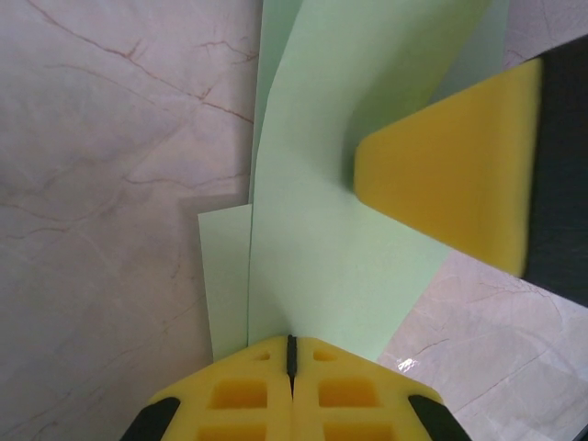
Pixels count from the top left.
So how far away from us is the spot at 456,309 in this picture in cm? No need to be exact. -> The depth of the spot at 456,309 is 14cm.
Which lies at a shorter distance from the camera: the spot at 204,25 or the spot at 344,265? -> In the depth comparison of the spot at 204,25 and the spot at 344,265, the closer one is the spot at 204,25.
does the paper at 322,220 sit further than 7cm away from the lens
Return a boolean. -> True
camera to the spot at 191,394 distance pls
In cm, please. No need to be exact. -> Looking through the camera, the spot at 191,394 is about 6cm away.
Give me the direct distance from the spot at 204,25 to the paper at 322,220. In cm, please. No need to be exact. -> The distance from the spot at 204,25 to the paper at 322,220 is 5cm.
